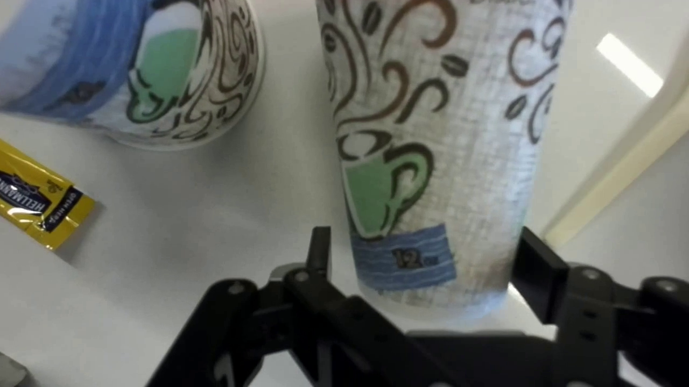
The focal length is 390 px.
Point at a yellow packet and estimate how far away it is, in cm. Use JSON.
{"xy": [46, 207], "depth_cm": 16.6}
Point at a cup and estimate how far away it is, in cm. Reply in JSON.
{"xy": [441, 65], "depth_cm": 9.4}
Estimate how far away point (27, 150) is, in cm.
17.3
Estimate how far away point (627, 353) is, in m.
0.117
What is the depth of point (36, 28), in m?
0.068
